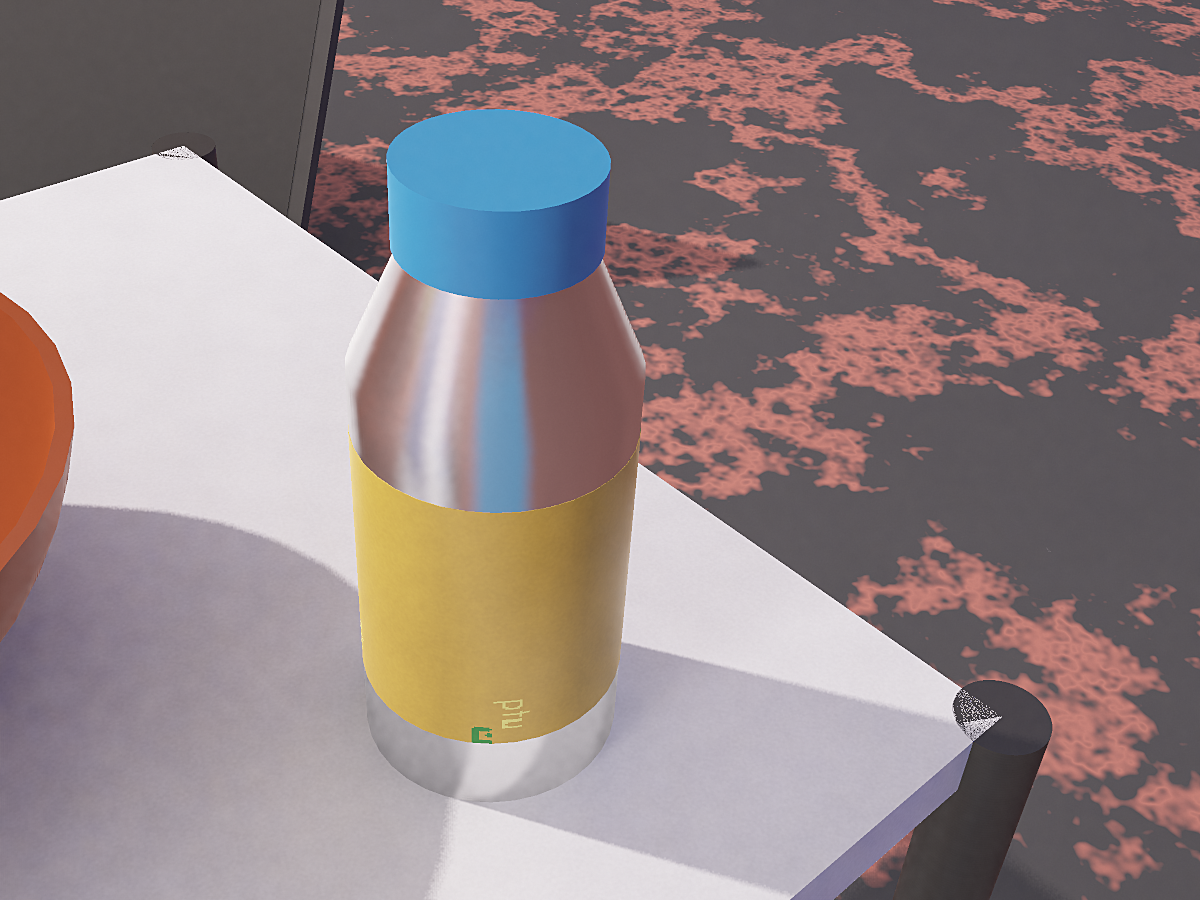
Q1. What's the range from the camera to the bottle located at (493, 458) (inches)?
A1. 7.7in

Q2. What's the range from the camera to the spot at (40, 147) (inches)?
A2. 31.7in

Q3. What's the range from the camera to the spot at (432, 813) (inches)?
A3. 9.4in

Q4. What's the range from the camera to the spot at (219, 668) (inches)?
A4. 10.2in

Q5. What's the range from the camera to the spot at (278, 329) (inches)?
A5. 13.7in

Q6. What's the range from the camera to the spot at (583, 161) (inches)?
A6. 7.6in

